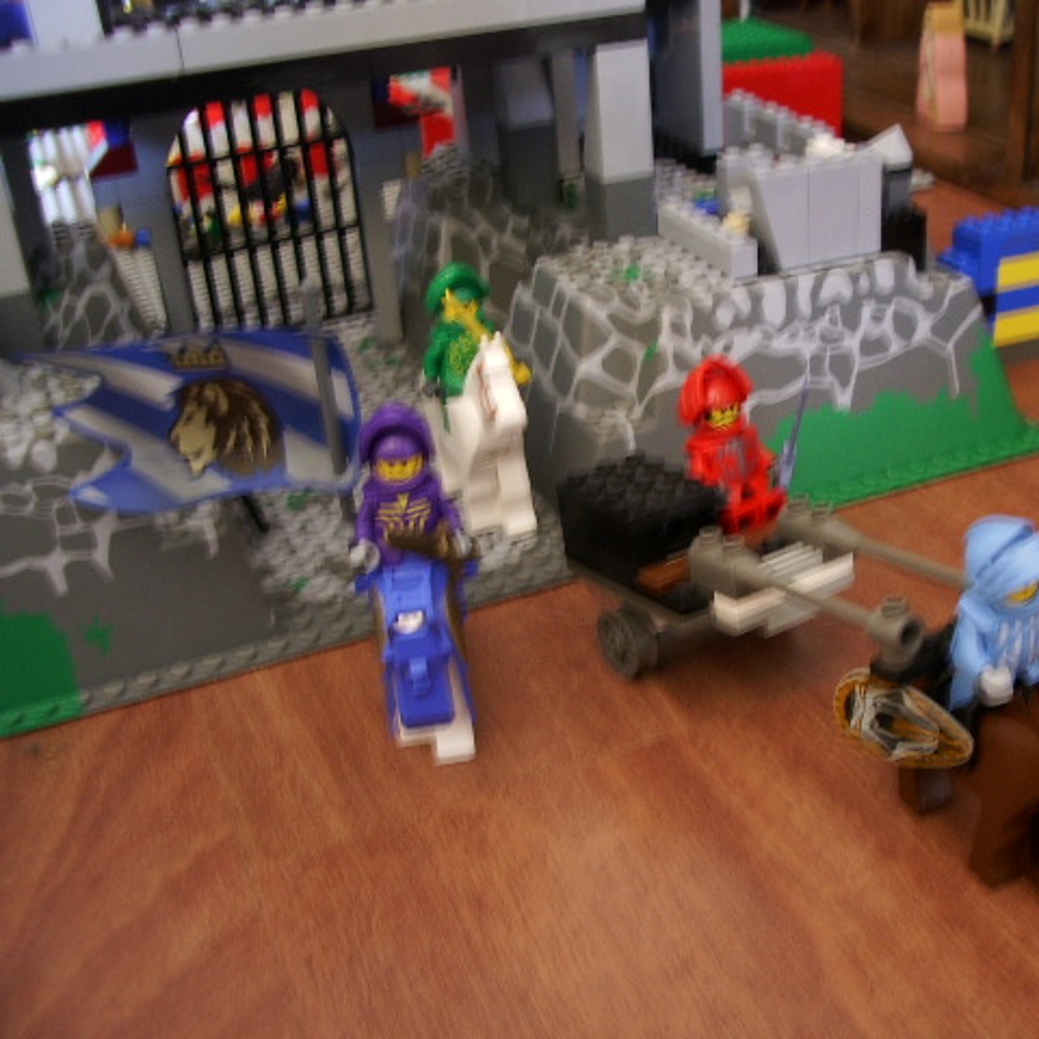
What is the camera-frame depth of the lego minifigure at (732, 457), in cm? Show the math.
Edge pixels: (700, 361), (756, 536)
Real size across the view ~ 4.6 cm
Size in pixels = sqrt((756 - 700)**2 + (536 - 361)**2) = 184 px
Focal length ~ 1400 px
Distance = focal length * real size / size in pixels = 1400 * 4.6 / 184 = 35.0 cm
